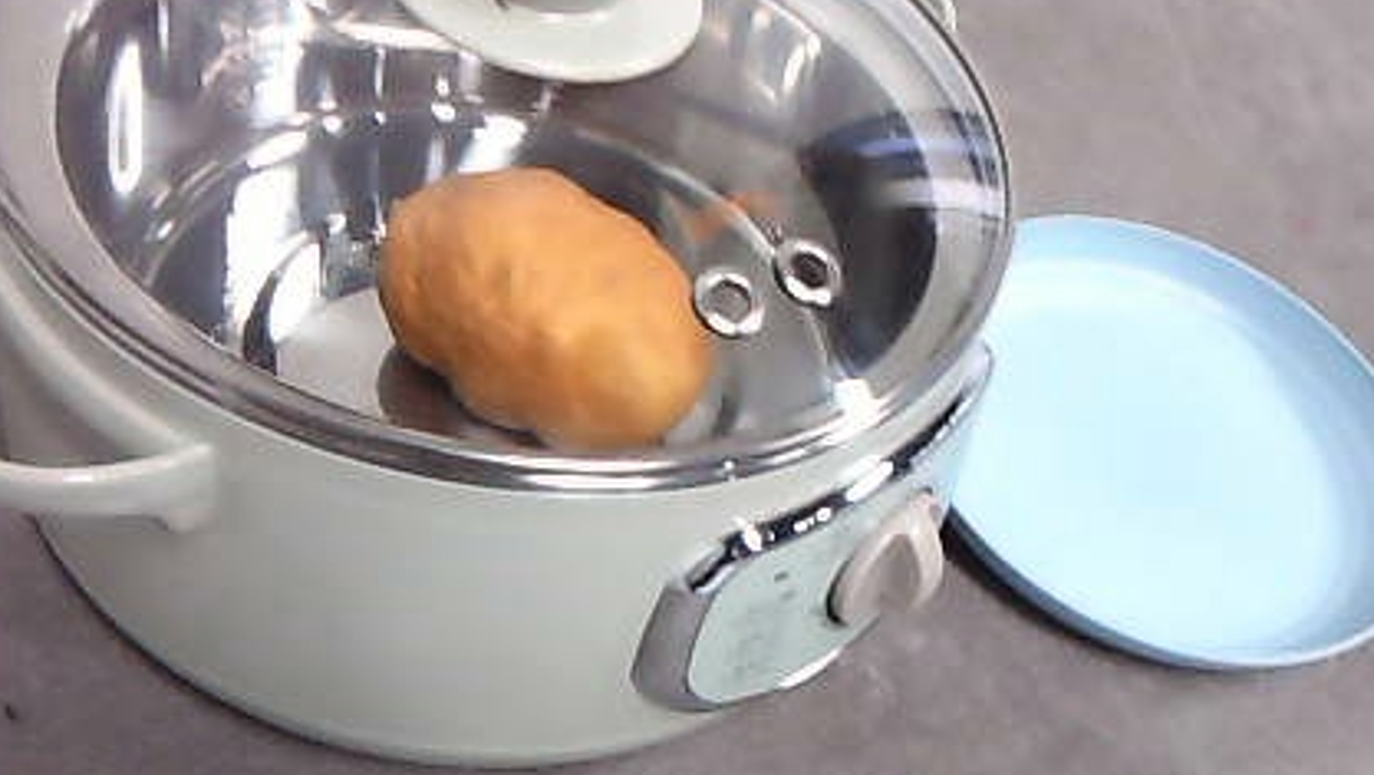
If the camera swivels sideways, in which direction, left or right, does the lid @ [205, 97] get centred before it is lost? Left.
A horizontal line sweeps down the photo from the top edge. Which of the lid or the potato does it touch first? The lid.
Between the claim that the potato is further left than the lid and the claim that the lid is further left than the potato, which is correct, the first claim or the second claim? The second claim.
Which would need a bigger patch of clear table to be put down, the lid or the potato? The lid.
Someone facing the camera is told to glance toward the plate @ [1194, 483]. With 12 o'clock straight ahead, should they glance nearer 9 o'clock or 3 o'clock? 9 o'clock.
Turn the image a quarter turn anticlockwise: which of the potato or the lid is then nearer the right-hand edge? The potato.
